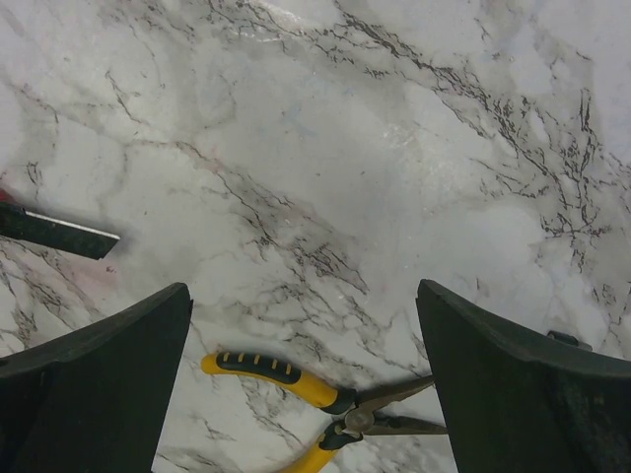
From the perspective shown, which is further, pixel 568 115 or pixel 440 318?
pixel 568 115

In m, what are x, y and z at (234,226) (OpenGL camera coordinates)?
(-0.048, 0.007, -0.223)

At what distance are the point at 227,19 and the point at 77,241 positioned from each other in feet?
0.477

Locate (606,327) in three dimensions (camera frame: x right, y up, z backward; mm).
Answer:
(173, -53, -229)

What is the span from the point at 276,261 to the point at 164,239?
0.222ft

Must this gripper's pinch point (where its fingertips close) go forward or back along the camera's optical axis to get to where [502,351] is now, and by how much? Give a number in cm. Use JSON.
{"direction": "back", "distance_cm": 6.9}

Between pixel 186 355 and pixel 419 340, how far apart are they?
14.8 cm

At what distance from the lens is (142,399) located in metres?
0.107

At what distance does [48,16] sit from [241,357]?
0.211m

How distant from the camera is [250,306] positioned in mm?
237

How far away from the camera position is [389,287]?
0.751 feet

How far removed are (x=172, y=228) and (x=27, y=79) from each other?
109mm

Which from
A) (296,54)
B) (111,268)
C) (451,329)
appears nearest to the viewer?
(451,329)

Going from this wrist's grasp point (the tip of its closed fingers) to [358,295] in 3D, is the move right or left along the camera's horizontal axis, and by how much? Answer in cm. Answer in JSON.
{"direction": "right", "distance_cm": 3.0}

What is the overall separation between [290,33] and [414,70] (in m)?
0.066

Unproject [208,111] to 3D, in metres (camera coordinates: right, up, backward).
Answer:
(-0.059, 0.068, -0.206)

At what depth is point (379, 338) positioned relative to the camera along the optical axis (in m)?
0.238

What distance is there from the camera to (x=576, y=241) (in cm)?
21.6

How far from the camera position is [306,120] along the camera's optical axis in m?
0.205

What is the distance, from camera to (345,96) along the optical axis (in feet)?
0.658

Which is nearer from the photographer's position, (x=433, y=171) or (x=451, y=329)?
(x=451, y=329)

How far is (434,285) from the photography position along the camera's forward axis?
0.448ft

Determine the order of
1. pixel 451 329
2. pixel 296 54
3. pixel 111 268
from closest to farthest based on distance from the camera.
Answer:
1. pixel 451 329
2. pixel 296 54
3. pixel 111 268

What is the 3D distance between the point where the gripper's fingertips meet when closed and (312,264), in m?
0.078

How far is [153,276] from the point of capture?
23.4 cm

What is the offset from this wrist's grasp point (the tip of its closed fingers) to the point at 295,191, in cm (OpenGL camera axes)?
(-0.7, 4.6, -6.7)

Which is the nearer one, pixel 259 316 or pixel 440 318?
pixel 440 318
